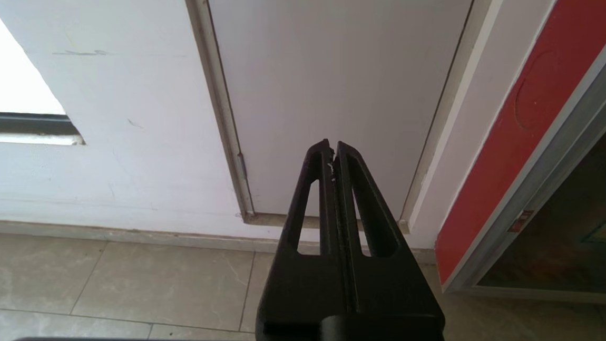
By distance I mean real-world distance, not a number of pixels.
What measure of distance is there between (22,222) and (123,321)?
24.32 inches

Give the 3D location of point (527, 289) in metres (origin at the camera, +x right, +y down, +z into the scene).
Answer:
(0.672, 0.356, 1.030)

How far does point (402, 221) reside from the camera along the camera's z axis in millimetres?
1164

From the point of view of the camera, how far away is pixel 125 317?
3.916 ft

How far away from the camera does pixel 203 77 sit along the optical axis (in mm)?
785

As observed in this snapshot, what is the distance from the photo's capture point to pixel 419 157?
951 mm

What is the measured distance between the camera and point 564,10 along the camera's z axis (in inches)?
22.71

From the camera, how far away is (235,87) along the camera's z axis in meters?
0.835

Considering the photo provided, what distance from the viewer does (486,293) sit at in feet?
3.511

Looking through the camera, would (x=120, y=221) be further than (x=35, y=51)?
Yes

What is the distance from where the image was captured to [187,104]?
0.845 metres

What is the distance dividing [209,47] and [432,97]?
52.1 centimetres

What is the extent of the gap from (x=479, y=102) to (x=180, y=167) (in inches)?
31.99

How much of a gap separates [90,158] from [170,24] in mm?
566

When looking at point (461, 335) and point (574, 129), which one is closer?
point (574, 129)

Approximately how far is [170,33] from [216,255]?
85.5 cm

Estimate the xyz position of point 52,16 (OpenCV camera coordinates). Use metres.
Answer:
(-0.515, -0.318, 0.705)

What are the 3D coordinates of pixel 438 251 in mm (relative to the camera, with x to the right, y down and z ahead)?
(444, 263, 1127)

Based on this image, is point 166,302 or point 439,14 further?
point 166,302

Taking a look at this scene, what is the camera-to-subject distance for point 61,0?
2.231 ft

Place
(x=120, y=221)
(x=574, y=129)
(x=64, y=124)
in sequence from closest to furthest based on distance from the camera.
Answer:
(x=574, y=129)
(x=64, y=124)
(x=120, y=221)

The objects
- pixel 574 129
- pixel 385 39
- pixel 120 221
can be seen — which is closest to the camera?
pixel 574 129

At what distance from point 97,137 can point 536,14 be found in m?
1.071
